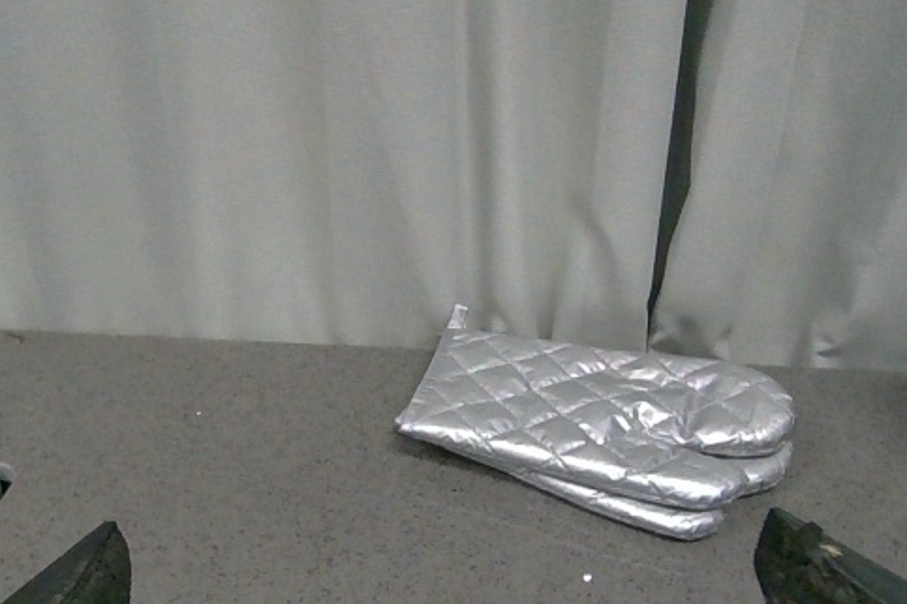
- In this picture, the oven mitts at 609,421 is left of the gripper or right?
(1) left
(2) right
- 2
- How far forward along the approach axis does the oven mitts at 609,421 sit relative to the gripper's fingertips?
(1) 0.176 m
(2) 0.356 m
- 2
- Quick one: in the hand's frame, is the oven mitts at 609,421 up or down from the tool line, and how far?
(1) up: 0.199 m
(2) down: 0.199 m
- 2
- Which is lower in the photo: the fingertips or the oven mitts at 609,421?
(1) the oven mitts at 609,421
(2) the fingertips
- 2
